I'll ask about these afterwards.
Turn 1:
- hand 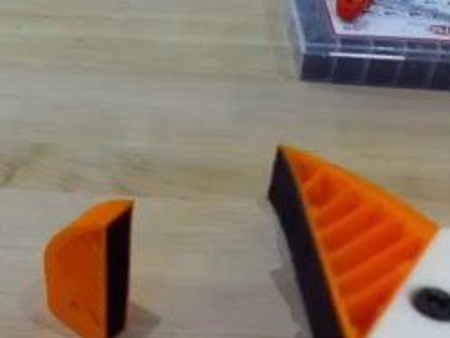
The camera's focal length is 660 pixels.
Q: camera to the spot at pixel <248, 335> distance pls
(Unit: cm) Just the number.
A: 34.2
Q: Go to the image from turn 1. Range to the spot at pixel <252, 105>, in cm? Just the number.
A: 48.5
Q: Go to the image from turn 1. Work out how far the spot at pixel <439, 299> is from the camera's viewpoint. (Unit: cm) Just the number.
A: 13.0
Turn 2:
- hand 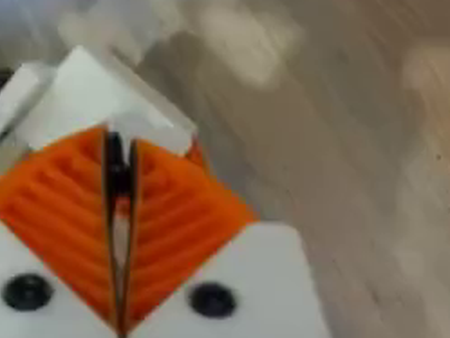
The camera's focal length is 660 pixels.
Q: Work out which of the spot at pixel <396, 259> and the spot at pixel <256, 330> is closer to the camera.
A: spot at pixel <256, 330>
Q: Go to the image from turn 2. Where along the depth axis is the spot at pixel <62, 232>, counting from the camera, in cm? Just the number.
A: 15.3
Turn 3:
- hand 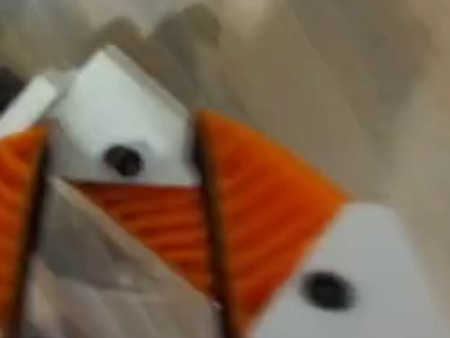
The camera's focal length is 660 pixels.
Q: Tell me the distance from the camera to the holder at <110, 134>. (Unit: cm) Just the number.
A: 19.4
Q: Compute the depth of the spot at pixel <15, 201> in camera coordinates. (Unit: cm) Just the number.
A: 14.1
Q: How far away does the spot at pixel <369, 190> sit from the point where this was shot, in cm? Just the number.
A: 37.1
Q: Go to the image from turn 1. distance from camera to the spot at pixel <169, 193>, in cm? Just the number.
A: 40.8
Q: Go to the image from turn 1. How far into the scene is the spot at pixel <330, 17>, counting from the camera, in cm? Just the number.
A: 52.0
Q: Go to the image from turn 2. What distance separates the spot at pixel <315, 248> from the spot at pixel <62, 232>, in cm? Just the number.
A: 27.4
